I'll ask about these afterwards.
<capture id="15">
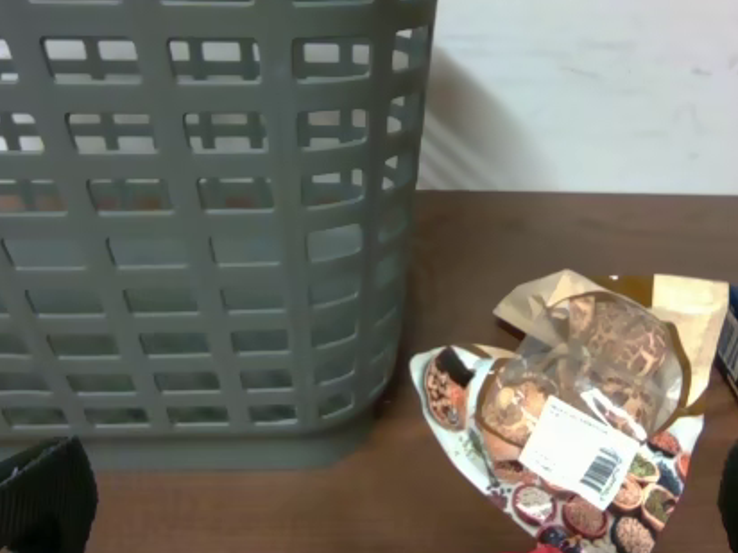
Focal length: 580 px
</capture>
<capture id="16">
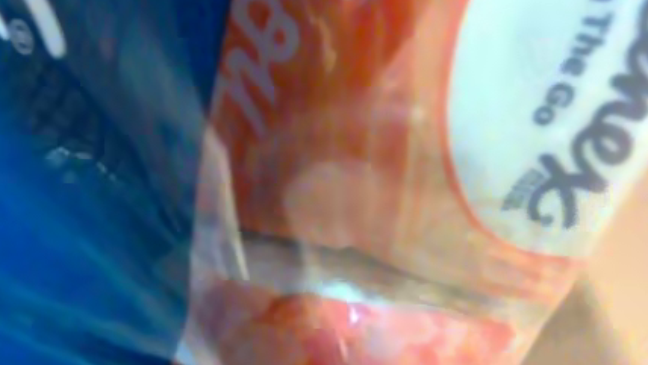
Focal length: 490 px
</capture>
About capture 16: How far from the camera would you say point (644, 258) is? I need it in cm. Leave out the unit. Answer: 47.7
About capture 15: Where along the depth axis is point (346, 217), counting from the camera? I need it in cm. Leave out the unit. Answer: 21.4
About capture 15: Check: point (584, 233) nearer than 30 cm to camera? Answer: No.
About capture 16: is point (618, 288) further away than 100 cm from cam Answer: No.
